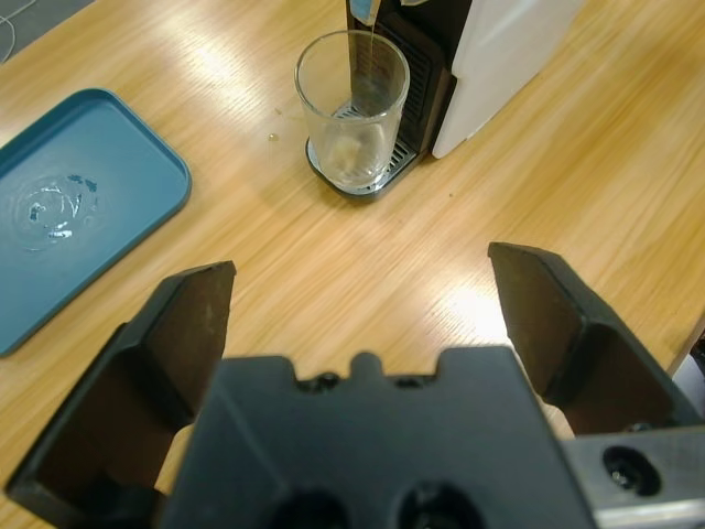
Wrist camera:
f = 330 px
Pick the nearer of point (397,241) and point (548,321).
The nearer one is point (548,321).
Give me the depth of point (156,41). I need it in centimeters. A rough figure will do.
34 cm or so.
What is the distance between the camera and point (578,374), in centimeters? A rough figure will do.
It's about 8 cm away.
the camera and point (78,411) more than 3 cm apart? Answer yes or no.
yes
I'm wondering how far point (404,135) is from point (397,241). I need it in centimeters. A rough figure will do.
My estimate is 9 cm.
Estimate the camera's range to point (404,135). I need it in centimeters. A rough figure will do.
That's 29 cm.
